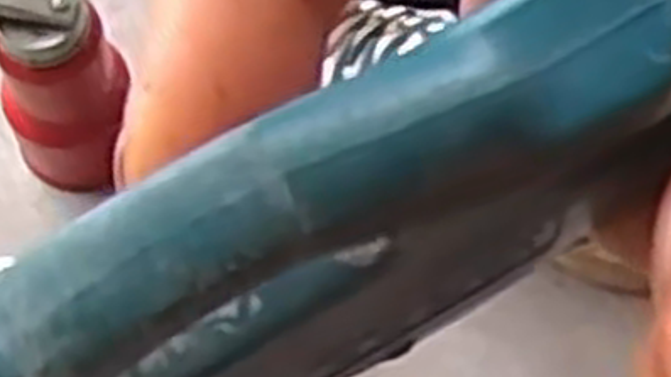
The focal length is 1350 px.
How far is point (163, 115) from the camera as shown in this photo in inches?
4.94

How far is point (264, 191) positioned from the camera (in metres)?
0.094

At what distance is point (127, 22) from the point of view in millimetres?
699

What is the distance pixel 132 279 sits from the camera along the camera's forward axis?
92 millimetres

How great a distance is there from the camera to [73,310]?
0.093 m

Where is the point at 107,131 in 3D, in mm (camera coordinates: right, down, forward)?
(-108, -27, 638)

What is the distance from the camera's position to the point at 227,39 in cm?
12.6

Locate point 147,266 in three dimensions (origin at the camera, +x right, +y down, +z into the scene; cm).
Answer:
(-1.3, 0.5, 9.2)

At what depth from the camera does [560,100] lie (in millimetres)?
106

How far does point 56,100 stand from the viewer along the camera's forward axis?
618 mm

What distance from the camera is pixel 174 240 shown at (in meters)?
0.093

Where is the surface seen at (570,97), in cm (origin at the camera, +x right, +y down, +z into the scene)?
(1.8, -0.7, 10.6)
